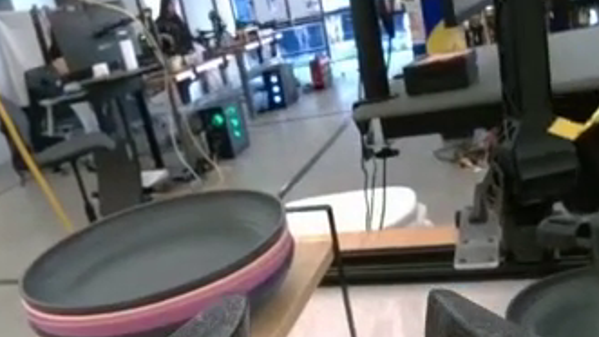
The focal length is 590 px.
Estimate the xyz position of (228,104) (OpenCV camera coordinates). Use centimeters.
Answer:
(-52.4, -46.4, 438.2)

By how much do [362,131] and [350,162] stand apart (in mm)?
2649

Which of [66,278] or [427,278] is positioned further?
[427,278]

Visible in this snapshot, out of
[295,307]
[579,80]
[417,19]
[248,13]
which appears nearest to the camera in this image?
[295,307]

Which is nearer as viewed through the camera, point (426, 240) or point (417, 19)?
point (426, 240)

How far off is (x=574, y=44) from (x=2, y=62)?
4.841m

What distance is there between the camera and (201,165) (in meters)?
4.066

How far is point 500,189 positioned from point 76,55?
3452 mm

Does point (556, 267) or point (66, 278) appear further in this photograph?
point (556, 267)

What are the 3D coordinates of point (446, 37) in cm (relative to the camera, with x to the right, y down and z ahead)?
(25.3, -22.5, 104.8)

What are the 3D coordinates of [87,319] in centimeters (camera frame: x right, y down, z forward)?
(-12.5, 8.9, 33.4)

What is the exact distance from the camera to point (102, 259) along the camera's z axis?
0.452 m

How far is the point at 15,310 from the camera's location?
254.5 cm

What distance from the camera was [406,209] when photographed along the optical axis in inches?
56.96

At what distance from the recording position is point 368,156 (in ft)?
3.604

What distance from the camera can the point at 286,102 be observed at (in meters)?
5.173

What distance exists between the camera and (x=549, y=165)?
615mm

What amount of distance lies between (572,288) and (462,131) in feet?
1.462

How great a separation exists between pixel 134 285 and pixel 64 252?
0.076 meters

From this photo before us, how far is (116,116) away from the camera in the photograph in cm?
364.0

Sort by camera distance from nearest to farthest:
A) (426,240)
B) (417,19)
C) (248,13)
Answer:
(426,240), (417,19), (248,13)

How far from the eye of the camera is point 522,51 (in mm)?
602

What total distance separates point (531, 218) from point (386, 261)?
0.180m
